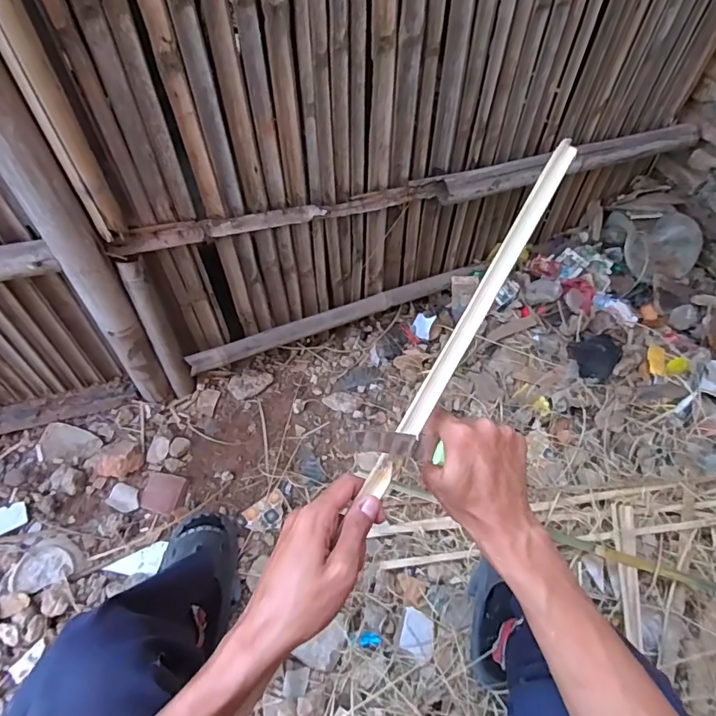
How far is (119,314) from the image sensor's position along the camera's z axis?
960 mm

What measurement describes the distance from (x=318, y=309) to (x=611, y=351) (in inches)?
28.52

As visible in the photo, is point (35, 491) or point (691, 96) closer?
point (35, 491)

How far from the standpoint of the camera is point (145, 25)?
68.5 cm

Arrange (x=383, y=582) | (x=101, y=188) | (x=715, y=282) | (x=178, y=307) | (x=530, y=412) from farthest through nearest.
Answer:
1. (x=715, y=282)
2. (x=530, y=412)
3. (x=178, y=307)
4. (x=383, y=582)
5. (x=101, y=188)

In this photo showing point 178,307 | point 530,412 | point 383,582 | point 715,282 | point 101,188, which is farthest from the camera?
point 715,282

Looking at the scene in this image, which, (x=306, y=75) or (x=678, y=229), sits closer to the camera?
(x=306, y=75)

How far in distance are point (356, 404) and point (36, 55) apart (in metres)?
0.863

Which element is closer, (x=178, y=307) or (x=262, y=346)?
(x=178, y=307)

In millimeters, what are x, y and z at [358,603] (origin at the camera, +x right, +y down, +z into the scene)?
(1, 468, 929)

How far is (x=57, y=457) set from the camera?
1.132m

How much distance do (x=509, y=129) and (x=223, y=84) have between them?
0.635m

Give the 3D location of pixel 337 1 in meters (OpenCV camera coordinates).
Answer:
(-0.032, -0.554, 0.758)

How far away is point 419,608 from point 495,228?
37.34 inches

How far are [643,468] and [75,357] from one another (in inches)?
51.40

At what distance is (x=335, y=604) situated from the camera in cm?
34.8

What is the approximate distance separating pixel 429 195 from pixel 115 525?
3.230ft

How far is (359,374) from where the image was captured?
49.45 inches

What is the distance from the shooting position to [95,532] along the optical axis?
1.017 meters

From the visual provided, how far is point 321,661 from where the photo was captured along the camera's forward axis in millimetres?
877

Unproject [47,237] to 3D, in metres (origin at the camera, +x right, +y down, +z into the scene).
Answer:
(-0.524, -0.203, 0.822)

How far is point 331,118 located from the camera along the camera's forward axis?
35.07 inches

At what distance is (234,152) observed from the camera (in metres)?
0.871
